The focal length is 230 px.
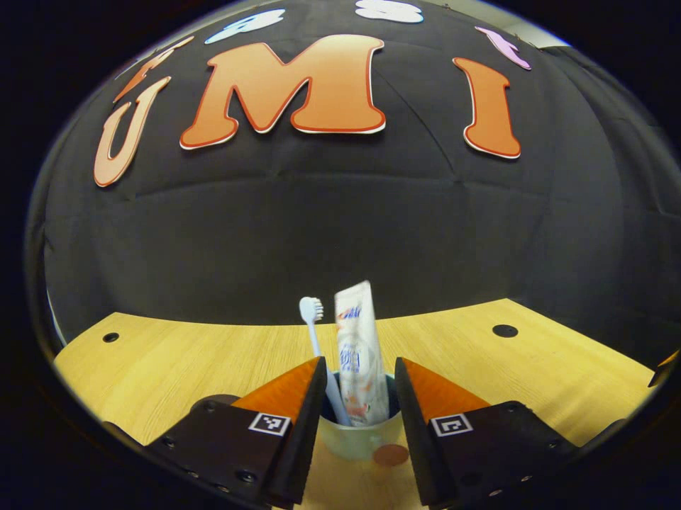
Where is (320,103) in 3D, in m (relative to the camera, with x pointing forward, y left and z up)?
(0.314, 0.043, 0.302)

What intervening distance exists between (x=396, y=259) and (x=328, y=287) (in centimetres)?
14.8

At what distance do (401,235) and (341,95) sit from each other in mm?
325

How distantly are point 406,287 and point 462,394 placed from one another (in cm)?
38.8

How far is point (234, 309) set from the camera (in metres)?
0.441

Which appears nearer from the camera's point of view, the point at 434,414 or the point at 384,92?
the point at 434,414

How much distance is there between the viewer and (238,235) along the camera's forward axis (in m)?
0.390

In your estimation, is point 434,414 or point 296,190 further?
point 296,190

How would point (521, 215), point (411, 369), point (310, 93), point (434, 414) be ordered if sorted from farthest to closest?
point (521, 215), point (310, 93), point (411, 369), point (434, 414)

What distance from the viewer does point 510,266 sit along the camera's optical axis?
1.558 feet

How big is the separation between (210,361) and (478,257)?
2.006 feet

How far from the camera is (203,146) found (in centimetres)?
32.1

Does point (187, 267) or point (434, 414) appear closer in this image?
point (434, 414)

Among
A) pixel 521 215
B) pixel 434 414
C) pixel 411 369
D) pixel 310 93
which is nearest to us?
pixel 434 414

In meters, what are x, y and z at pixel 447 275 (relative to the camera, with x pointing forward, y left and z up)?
(0.462, -0.238, -0.053)

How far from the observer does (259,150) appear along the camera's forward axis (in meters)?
0.341

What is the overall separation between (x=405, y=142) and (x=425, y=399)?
424 millimetres

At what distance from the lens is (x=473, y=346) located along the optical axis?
0.343 metres

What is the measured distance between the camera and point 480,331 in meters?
0.386

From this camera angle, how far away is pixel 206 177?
0.346m

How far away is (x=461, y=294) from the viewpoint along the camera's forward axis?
0.484 metres

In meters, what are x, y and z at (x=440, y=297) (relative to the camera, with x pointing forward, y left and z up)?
(0.480, -0.231, -0.113)

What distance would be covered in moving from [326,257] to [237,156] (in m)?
0.272
